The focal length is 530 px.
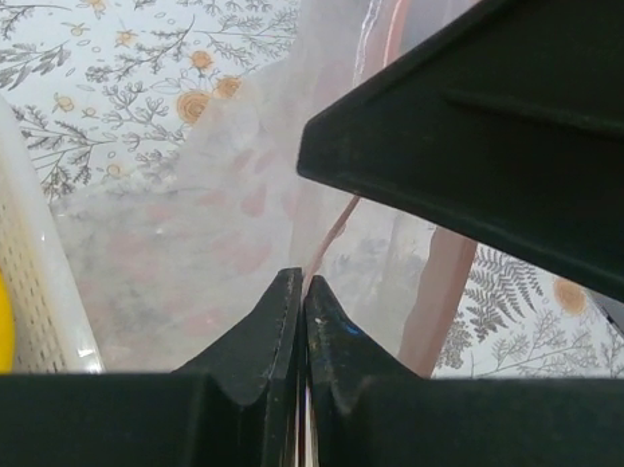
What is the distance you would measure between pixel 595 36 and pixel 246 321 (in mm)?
79

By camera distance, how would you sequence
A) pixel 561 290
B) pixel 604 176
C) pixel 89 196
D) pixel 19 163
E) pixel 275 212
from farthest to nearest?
pixel 561 290
pixel 275 212
pixel 89 196
pixel 19 163
pixel 604 176

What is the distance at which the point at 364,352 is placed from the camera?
89 mm

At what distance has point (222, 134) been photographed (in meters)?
0.45

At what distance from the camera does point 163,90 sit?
0.45m

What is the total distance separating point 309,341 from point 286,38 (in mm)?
487

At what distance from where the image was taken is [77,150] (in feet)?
1.30

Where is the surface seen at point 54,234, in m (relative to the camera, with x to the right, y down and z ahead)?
(-0.130, 0.000, 0.263)

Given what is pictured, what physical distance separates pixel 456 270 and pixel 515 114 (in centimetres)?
6.3

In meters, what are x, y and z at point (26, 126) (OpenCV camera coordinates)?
(-0.214, -0.080, 0.387)

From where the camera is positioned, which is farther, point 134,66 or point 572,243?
point 134,66

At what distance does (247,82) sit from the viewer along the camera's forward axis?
1.596ft

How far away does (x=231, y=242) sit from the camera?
416 mm

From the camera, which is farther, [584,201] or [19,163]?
[19,163]

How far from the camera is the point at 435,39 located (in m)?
0.10

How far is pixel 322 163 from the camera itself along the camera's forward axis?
0.12 m

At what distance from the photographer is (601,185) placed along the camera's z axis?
0.281 ft

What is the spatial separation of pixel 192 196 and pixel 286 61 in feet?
0.59

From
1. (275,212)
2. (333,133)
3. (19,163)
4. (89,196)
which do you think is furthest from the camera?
(275,212)

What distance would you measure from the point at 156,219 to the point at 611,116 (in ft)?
1.17

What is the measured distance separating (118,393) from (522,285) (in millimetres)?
537

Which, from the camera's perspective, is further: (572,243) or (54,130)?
(54,130)

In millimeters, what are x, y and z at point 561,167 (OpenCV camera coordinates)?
(43, -11, 89)
